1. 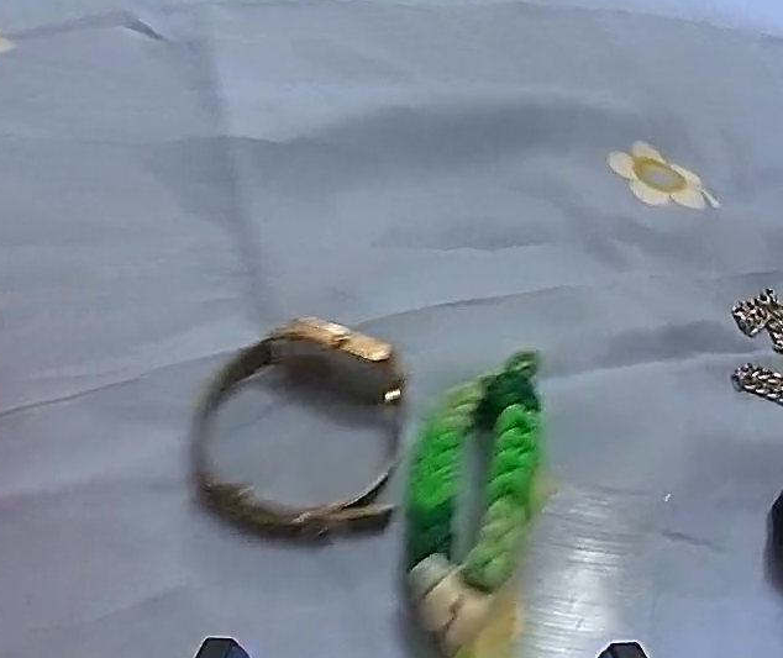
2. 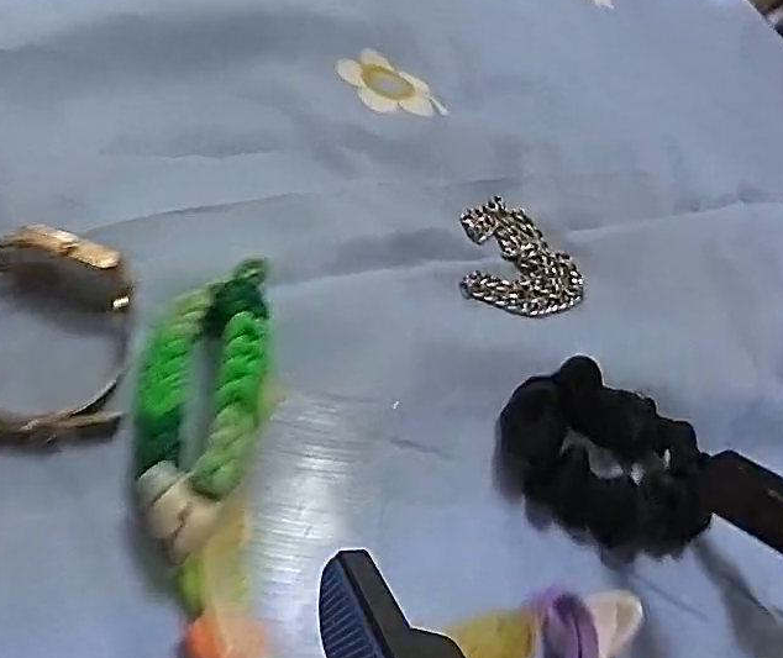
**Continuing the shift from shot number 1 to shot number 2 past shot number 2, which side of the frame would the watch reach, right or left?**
Left.

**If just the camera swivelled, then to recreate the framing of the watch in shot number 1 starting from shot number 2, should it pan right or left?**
Left.

